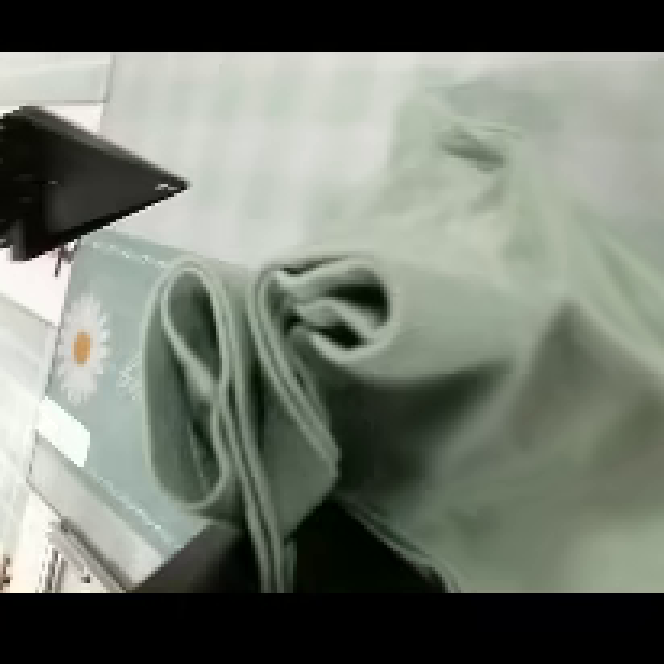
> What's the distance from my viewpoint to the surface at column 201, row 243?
The surface at column 201, row 243 is at a depth of 25.9 inches.
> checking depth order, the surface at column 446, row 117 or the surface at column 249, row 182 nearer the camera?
Between the surface at column 446, row 117 and the surface at column 249, row 182, the one that comes first in depth is the surface at column 446, row 117.
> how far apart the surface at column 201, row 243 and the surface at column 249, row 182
The real-world distance between the surface at column 201, row 243 and the surface at column 249, row 182 is approximately 3.0 inches.
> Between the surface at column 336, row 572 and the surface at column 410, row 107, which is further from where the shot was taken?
Depth comparison of the surface at column 410, row 107 and the surface at column 336, row 572: the farther is the surface at column 410, row 107.
